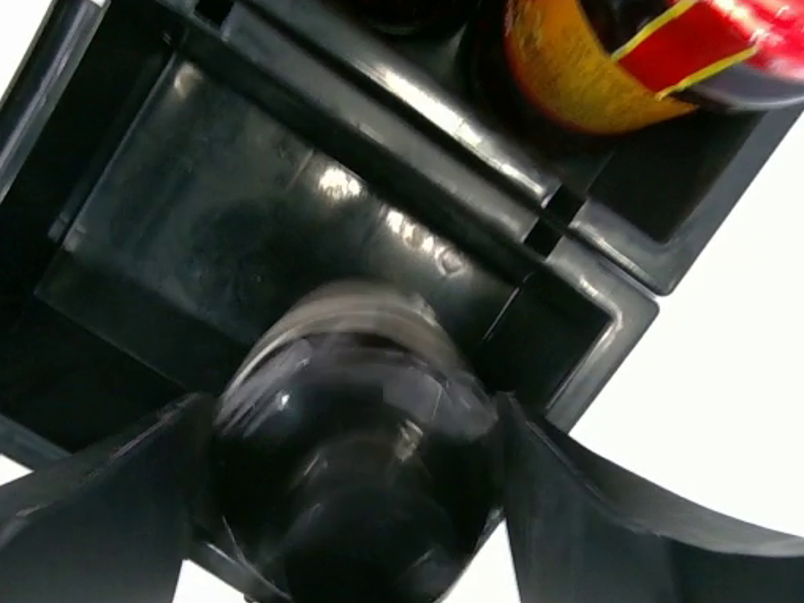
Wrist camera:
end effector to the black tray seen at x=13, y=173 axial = 64mm
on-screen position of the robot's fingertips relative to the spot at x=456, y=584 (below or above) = above
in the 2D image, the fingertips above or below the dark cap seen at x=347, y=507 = above
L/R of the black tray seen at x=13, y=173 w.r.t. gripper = left
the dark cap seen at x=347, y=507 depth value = 83mm
